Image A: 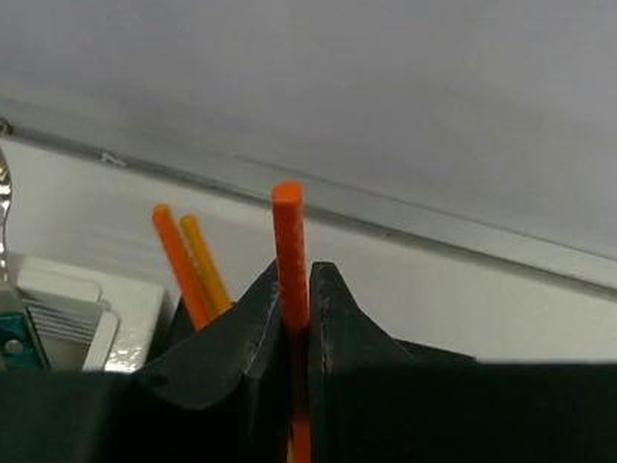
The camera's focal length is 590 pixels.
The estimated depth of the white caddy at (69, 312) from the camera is 20.5 cm.
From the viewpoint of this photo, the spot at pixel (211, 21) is 28.3 cm away.
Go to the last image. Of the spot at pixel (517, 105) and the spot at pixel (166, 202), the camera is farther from the spot at pixel (166, 202).
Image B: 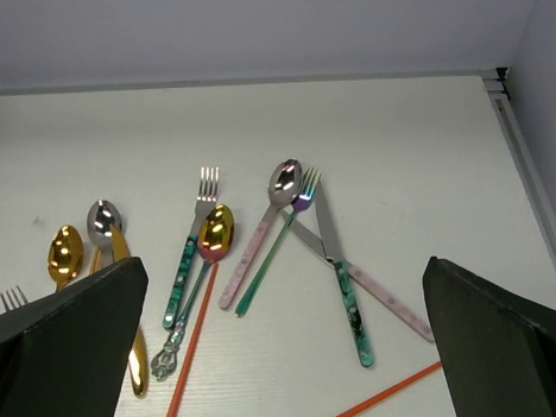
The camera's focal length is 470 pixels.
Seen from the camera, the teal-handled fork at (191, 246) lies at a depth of 54.5 cm.
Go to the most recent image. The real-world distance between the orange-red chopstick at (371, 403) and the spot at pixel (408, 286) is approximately 13.0 cm.
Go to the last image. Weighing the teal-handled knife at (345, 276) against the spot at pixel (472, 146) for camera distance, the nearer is the teal-handled knife at (345, 276).
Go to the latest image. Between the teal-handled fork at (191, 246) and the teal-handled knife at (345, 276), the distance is 17.9 cm.
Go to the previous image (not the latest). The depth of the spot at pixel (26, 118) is 38.7 cm.
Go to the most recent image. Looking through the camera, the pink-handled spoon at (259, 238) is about 54.8 cm away.
